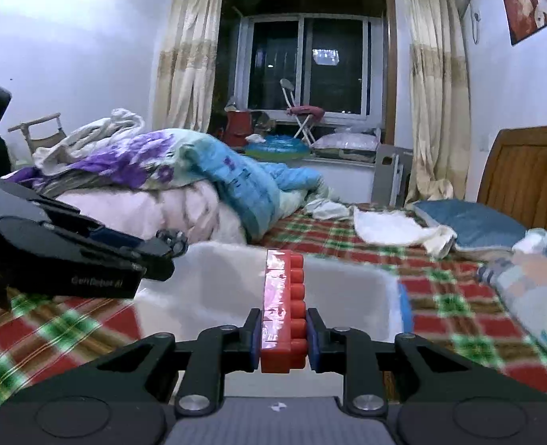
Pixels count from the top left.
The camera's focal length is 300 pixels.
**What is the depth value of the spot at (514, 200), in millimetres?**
986 millimetres

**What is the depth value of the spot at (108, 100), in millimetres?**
1842 millimetres

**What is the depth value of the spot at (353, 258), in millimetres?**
774 millimetres

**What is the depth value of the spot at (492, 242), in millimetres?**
748 millimetres

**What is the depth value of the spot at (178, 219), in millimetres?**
616 millimetres

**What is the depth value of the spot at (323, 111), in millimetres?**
2435 millimetres

